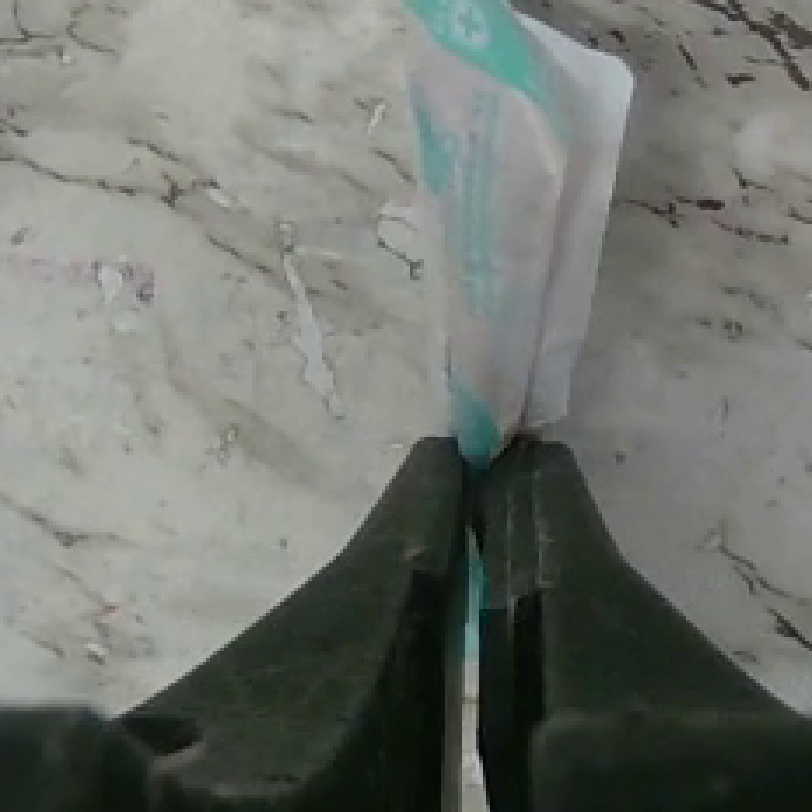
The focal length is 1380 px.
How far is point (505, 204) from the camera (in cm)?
13.3
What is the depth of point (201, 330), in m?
0.152
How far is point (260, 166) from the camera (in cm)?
14.2
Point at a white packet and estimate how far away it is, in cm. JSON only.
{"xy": [519, 110], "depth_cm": 12.9}
